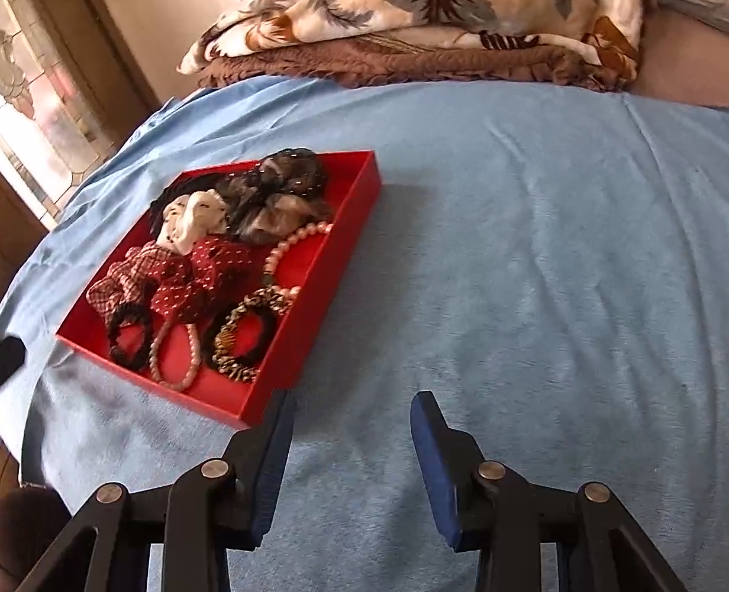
Q1. Please report the distance between the lens and the bedspread seen at (x=564, y=252).
1) 22 cm 2) 35 cm
A1. 1) 22 cm

Q2. Please report the distance between the lens and pixel (x=365, y=146).
1) 55 cm 2) 36 cm
A2. 2) 36 cm

Q3. Please report the distance between the lens and pixel (x=597, y=449).
1) 14 cm 2) 9 cm 3) 22 cm 4) 5 cm
A3. 1) 14 cm

Q4. Please report the distance between the lens and pixel (x=290, y=509).
1) 34 cm 2) 16 cm
A4. 2) 16 cm

Q5. Please report the distance between the lens and pixel (x=50, y=395).
1) 13 cm 2) 66 cm 3) 38 cm 4) 22 cm
A5. 4) 22 cm

Q6. Please report the distance between the lens and pixel (x=500, y=100).
1) 96 cm 2) 23 cm 3) 60 cm 4) 37 cm
A6. 4) 37 cm

Q7. Need depth of pixel (x=486, y=555) from the camera.
1) 10 cm 2) 5 cm
A7. 2) 5 cm

Q8. Estimate depth: pixel (x=242, y=168).
1) 33 cm 2) 20 cm
A8. 1) 33 cm

